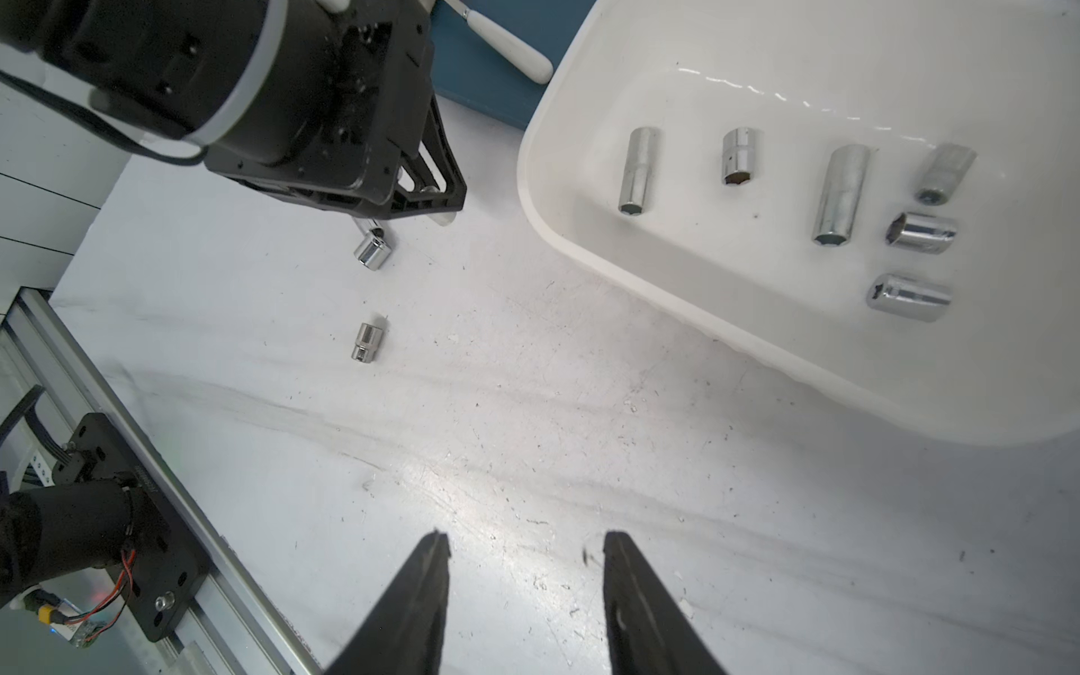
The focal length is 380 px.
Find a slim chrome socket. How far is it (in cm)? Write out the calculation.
Pixel: (849, 162)
Edge pixels: (828, 245), (853, 144)
Span in pixels = sqrt((853 - 828)^2 + (245 - 144)^2) = 104 px
True span ≈ 5.4 cm
Distance from the camera = focal length * true span / span in pixels = 380 * 5.4 / 104 = 19.7 cm
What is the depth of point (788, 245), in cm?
21.6
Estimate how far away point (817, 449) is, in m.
0.200
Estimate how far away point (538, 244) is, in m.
0.262
